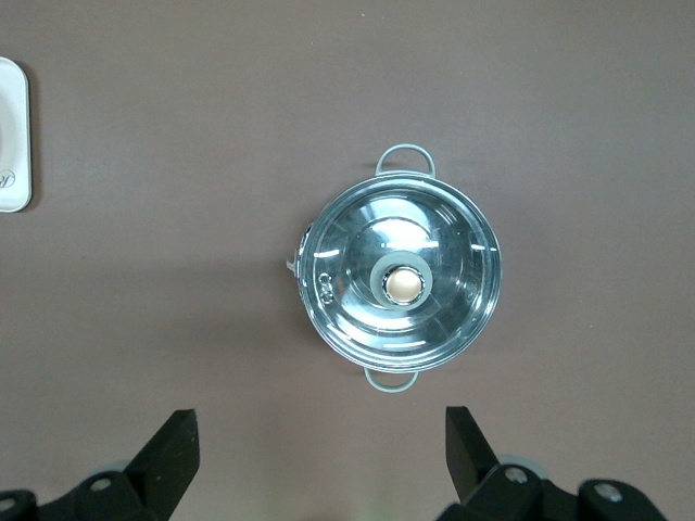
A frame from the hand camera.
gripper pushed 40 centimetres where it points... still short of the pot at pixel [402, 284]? No.
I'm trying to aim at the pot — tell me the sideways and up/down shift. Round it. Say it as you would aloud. Right seven centimetres, up zero centimetres.
